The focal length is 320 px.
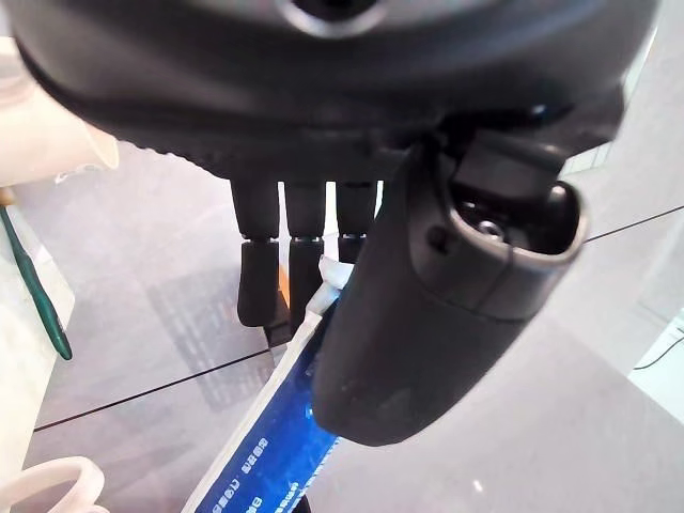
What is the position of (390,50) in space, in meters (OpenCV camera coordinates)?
(0.006, -0.027, 0.040)

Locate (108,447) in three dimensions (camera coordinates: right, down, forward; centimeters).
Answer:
(-37.3, 28.6, 51.0)

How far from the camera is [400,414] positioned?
72 millimetres

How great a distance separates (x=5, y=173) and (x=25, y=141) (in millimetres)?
32

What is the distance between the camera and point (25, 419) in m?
0.261

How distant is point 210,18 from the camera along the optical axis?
0.123 ft

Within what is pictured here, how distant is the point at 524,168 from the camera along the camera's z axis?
50 millimetres

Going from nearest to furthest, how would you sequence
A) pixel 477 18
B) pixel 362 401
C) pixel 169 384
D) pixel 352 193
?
pixel 477 18
pixel 362 401
pixel 352 193
pixel 169 384

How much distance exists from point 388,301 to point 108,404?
22.57 inches

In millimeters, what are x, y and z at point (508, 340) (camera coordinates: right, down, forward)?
(29, 13, 57)

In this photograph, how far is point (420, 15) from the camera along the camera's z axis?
3.8 cm

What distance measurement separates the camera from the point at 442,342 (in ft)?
0.193

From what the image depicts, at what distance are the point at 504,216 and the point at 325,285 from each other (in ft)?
0.225

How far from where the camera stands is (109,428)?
491 mm

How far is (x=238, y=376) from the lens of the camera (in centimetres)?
53.4

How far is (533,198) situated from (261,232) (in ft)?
0.377

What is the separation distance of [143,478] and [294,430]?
67.1cm

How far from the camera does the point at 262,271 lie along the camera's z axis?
0.492 feet

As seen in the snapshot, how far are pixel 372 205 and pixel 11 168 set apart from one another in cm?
26.5

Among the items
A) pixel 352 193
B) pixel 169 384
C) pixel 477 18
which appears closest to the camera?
pixel 477 18

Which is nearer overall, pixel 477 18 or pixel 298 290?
pixel 477 18

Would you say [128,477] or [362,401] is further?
[128,477]

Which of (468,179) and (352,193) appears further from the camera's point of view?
(352,193)
